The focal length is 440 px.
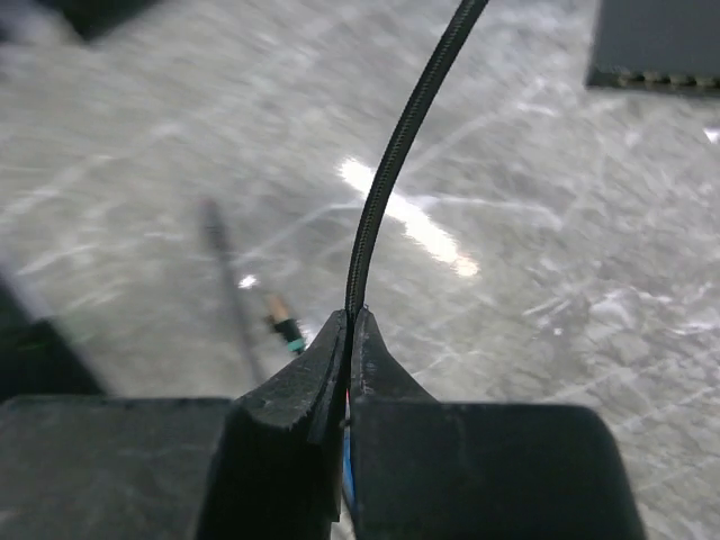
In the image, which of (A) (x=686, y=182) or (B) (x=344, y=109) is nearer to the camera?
(A) (x=686, y=182)

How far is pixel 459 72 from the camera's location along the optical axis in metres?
0.318

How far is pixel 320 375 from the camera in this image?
9.1 cm

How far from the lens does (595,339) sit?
0.272m

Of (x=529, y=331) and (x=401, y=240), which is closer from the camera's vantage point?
(x=529, y=331)

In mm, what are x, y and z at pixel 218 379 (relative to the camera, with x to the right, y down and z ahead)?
(-107, 80, 317)

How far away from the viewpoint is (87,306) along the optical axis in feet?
1.147

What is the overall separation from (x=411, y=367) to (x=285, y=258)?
4.66 inches

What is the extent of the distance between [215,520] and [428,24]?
362 mm

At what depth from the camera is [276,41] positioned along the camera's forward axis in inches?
13.90

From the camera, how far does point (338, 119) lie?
331 mm

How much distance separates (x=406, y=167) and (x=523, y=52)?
0.379 feet

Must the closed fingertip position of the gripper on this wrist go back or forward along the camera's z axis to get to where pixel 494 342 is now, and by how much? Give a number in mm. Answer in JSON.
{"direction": "forward", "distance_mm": 134}

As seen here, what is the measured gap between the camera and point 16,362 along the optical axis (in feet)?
1.060

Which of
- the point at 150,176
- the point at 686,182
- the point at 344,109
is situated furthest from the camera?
the point at 150,176

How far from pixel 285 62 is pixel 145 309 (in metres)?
0.222

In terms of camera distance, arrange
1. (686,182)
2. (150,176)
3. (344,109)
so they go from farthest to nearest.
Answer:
(150,176) > (344,109) > (686,182)

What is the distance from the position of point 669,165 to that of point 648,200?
27 mm

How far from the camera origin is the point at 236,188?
33.9 cm

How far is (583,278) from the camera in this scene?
0.279 metres

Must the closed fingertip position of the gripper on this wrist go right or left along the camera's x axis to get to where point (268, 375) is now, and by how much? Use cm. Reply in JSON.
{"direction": "left", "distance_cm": 6.5}

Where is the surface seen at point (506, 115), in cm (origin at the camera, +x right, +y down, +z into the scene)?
(9.6, -10.6, 30.5)

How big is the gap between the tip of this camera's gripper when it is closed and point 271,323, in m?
0.179

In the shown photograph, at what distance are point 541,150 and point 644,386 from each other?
6.36 inches

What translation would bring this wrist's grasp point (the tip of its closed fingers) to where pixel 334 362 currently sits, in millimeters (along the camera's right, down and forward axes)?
(-2, 3, -51)

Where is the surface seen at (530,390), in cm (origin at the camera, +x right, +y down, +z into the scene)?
(10.1, 7.7, 27.5)

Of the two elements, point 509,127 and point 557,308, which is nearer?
point 557,308
